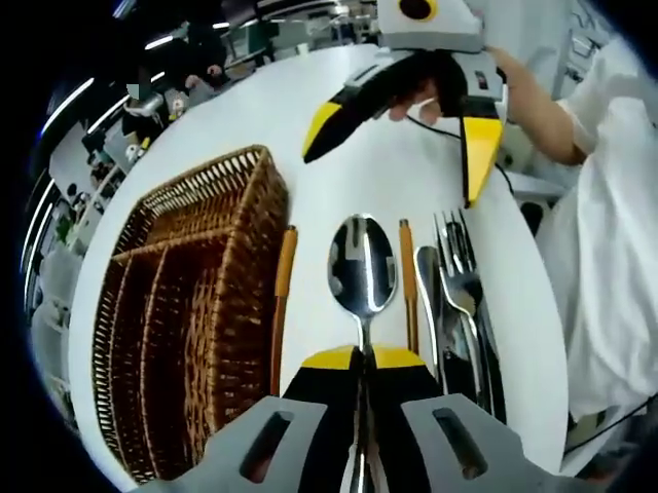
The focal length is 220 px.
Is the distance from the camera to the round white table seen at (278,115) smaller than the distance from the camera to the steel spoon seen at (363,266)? nope
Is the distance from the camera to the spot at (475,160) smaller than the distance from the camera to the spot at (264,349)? yep
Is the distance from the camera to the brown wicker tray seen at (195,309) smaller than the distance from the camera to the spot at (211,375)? nope
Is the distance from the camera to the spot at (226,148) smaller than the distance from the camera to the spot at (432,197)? nope
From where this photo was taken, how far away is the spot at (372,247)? 14 centimetres
